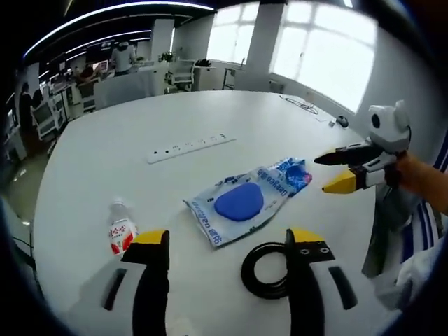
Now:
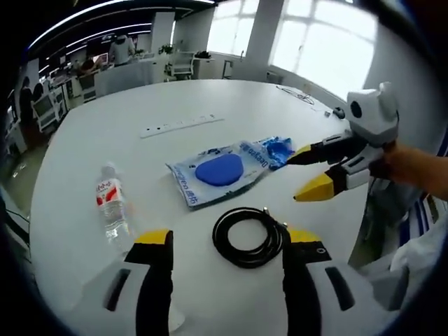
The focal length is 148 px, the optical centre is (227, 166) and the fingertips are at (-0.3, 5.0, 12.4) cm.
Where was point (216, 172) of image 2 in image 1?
[237, 205]
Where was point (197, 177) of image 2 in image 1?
[218, 212]
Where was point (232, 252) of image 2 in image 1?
[258, 286]
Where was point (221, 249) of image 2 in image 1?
[248, 285]
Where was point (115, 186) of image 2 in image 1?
[131, 231]
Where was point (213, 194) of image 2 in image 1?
[236, 232]
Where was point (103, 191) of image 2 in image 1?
[117, 237]
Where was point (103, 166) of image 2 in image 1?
[111, 203]
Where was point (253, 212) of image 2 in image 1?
[277, 246]
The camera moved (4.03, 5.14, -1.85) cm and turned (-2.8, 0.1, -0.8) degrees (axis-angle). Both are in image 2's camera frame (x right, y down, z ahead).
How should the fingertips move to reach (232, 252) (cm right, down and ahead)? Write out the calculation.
In image 1: (258, 286)
Lens distortion: too large to triangulate
Depth ≈ 20.2 cm
Right of the camera ≈ 0.8 cm
Down from the camera ≈ 13.2 cm
Offset = (right, down, depth) − fingertips = (0.8, 13.2, 20.2) − (-0.3, 5.0, 12.4) = (1.1, 8.2, 7.8) cm
Between the fingers? no
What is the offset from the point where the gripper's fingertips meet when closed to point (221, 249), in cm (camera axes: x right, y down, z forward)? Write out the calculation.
In image 1: (248, 285)
Lens distortion: too large to triangulate
Depth ≈ 20.1 cm
Right of the camera ≈ -1.0 cm
Down from the camera ≈ 12.7 cm
Offset = (right, down, depth) − fingertips = (-1.0, 12.7, 20.1) − (-0.3, 5.0, 12.4) = (-0.7, 7.7, 7.7) cm
Between the fingers? no
